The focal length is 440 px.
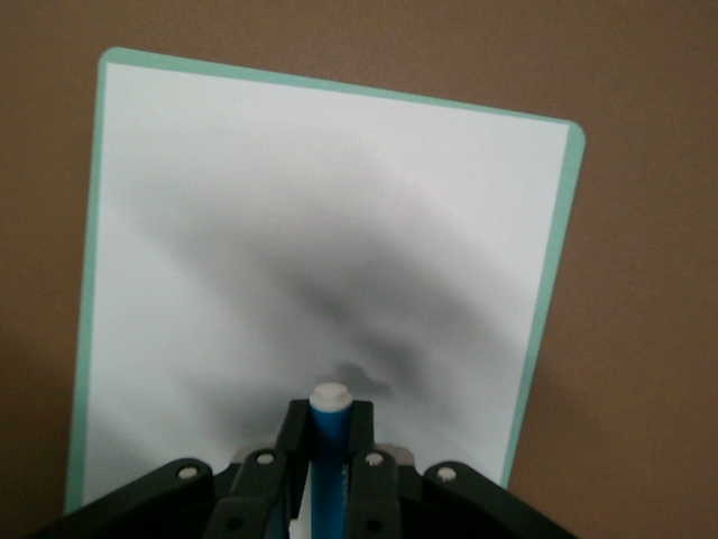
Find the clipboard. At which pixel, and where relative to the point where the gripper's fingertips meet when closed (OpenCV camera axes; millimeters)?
[327, 259], offset (-5, -65, 40)

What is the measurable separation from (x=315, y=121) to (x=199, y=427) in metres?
0.16

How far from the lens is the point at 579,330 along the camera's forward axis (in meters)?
0.21

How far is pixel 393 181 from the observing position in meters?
0.20

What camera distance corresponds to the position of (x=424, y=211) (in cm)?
20.0

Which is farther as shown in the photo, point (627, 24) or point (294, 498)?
point (627, 24)

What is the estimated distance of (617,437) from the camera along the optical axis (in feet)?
0.70

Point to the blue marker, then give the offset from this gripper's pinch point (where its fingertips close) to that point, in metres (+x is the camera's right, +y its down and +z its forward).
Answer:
(329,448), offset (-0.001, 0.002, -0.012)

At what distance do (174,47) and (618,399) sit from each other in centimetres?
26.7

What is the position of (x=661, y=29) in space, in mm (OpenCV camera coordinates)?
(131, -106, 189)

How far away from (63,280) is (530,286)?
0.738ft

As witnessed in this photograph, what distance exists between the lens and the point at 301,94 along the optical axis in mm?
195

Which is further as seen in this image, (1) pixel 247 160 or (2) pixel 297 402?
(1) pixel 247 160

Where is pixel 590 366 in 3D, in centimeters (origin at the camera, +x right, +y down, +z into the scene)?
(11.1, 4.6, 20.8)

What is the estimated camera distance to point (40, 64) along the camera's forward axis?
7.78 inches

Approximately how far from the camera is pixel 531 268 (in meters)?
0.20

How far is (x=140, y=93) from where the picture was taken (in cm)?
19.7

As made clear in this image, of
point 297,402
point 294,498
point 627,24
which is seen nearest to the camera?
point 294,498

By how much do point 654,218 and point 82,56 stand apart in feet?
0.90
